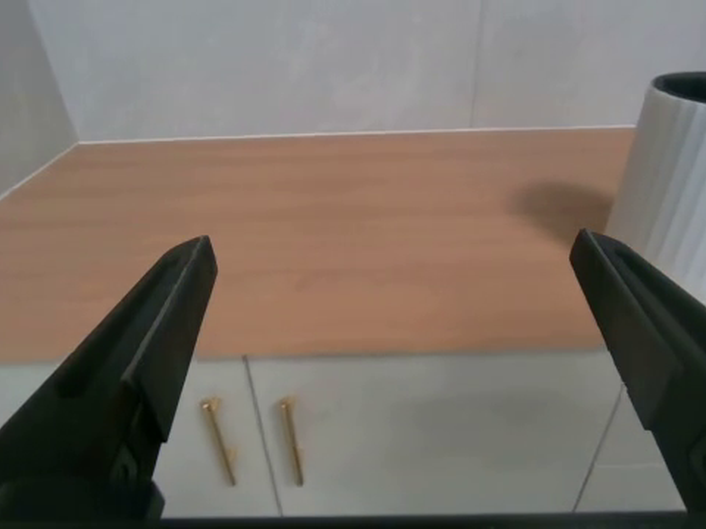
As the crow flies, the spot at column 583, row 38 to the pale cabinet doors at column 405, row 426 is 77.4 centimeters.
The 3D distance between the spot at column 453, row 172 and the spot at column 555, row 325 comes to 38.3 centimeters.
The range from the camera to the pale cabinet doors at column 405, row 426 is 53.7 centimeters.
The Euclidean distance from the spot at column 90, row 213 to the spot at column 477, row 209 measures 54.9 centimeters.
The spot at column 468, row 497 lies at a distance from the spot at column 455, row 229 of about 36.3 centimeters.
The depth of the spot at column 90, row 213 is 68.5 centimeters.
